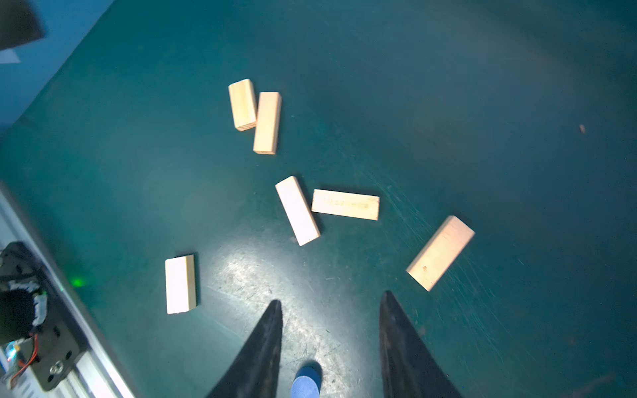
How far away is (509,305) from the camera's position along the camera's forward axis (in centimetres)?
22.3

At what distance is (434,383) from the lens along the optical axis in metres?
0.056

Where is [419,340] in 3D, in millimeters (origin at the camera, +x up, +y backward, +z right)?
(-46, -70, 31)

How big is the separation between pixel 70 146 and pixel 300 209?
0.393 metres

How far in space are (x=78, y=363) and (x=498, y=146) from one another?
57.3 cm

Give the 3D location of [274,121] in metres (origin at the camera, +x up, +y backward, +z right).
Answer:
(0.073, -0.282, -0.058)

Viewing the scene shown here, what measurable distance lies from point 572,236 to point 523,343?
11.0 cm

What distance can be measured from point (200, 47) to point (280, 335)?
38.7 centimetres

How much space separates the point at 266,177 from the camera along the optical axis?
28.9 centimetres

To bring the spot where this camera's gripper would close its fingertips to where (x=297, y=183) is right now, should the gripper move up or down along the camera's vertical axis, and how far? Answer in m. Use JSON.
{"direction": "up", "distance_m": 0.050}

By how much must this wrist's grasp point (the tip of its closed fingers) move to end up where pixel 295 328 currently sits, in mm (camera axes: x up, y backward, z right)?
(-105, -161, -28)

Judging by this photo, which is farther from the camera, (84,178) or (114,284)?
(84,178)

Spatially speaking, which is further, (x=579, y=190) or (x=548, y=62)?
(x=548, y=62)

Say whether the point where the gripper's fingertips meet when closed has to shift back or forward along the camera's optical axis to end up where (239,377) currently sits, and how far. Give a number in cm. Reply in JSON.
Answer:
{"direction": "back", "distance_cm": 3.6}

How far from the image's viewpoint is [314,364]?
0.246m

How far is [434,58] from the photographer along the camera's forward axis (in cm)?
27.2

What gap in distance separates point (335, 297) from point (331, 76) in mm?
256

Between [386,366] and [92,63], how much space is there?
1.827 ft

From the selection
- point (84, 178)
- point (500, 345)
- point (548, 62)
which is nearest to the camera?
point (500, 345)

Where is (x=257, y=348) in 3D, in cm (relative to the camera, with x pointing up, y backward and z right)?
(-4.7, -6.7, -1.9)

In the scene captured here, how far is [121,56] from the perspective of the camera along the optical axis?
1.189ft

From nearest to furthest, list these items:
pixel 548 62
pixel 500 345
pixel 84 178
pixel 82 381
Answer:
1. pixel 500 345
2. pixel 548 62
3. pixel 82 381
4. pixel 84 178

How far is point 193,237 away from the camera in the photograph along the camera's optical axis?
0.293 metres

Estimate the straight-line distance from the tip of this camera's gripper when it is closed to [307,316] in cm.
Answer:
18.5

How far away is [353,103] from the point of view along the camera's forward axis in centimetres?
28.2

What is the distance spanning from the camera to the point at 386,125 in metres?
0.271

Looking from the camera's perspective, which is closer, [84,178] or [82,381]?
[82,381]
